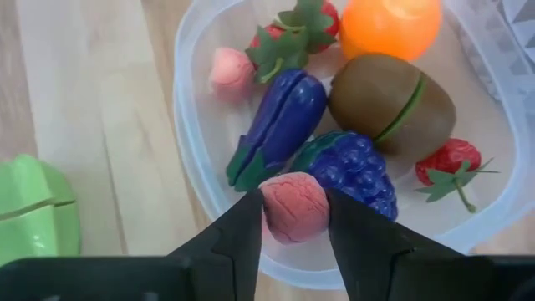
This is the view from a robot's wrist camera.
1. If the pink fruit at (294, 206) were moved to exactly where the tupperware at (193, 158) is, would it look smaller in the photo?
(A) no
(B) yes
(B)
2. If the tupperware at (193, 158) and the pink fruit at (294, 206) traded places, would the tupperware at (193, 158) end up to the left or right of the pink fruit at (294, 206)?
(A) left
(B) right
(B)
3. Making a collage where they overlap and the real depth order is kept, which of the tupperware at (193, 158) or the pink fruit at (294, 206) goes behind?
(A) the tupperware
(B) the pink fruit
(A)
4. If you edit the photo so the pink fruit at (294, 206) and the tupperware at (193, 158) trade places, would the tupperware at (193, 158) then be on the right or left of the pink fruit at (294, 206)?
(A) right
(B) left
(A)
